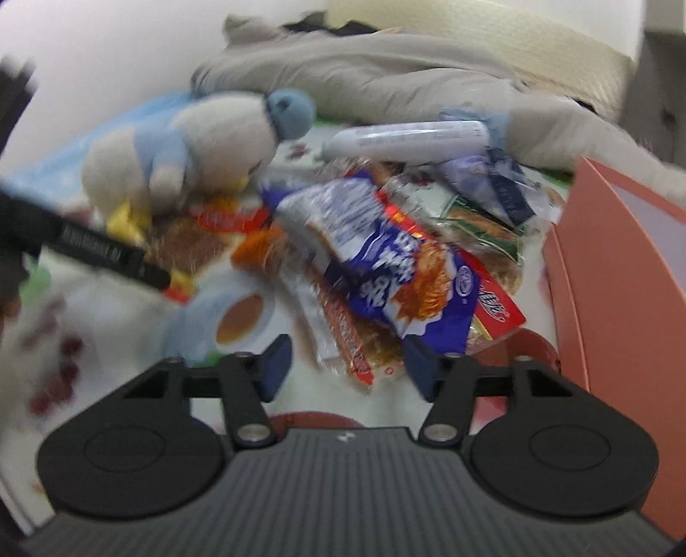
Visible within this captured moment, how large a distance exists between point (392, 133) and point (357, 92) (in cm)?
21.8

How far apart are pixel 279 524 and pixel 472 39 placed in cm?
185.5

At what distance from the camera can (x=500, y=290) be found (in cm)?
25.1

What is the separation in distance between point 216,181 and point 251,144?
0.054 meters

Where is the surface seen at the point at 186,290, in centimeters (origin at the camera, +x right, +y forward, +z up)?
(-12.4, 22.3, -1.9)

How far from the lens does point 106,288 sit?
212 mm

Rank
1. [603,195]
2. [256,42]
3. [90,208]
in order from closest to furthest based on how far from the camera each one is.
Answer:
[603,195] → [90,208] → [256,42]

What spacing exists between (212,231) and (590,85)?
1.906 metres

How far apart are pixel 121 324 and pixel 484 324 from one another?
27.2cm

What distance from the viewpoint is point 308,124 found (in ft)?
1.078

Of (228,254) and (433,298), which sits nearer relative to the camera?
(433,298)

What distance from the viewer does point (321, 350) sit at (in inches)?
7.14

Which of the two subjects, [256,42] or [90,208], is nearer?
[90,208]

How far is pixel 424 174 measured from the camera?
16.22 inches

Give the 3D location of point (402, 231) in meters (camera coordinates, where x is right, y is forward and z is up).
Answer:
(0.037, 0.212, 0.023)

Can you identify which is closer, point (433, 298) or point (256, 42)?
point (433, 298)

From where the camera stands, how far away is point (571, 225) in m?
0.245

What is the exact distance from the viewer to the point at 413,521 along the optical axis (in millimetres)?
35

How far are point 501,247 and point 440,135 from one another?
0.585ft

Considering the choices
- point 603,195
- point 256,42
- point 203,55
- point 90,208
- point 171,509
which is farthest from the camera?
point 203,55

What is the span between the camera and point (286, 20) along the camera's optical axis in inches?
62.37

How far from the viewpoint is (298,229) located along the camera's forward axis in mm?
202

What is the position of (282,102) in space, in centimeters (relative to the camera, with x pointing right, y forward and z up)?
(-7.0, 30.3, 17.5)
